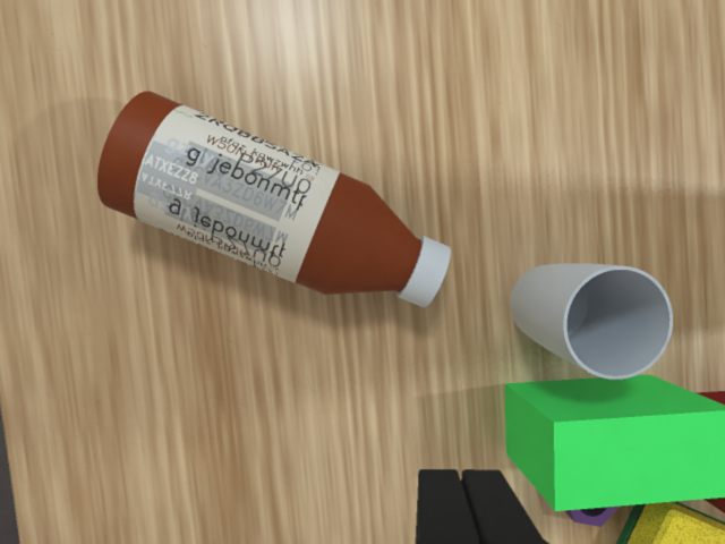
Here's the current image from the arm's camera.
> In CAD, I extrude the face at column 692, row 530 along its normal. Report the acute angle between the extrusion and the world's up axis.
1 degree.
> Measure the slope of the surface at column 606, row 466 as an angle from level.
0 degrees.
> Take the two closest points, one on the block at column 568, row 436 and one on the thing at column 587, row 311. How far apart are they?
2cm.
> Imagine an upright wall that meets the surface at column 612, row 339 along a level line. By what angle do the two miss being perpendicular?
88 degrees.
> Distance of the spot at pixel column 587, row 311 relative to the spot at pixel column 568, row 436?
8cm.
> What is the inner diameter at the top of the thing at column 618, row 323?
4cm.
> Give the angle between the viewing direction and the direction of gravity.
6 degrees.
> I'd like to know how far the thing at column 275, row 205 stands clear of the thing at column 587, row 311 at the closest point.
4cm.
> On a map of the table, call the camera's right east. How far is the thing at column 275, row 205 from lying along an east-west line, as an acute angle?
23 degrees.
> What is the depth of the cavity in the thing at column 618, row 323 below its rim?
6cm.
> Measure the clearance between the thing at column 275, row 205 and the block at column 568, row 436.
7cm.
